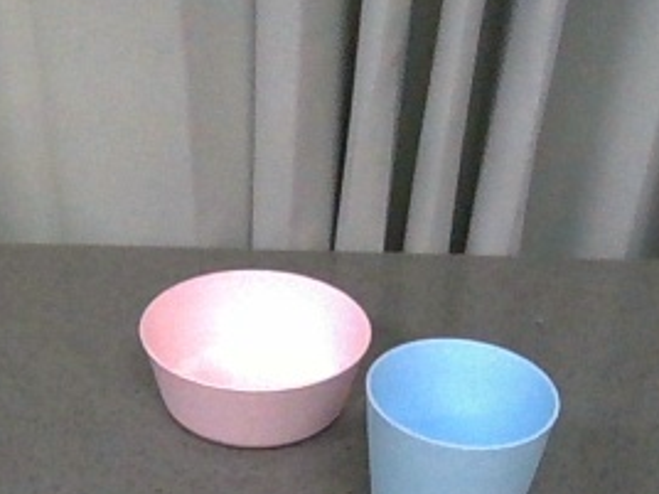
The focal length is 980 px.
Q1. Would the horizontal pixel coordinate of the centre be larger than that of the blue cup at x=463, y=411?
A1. no

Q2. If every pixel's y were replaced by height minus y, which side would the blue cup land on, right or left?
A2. right

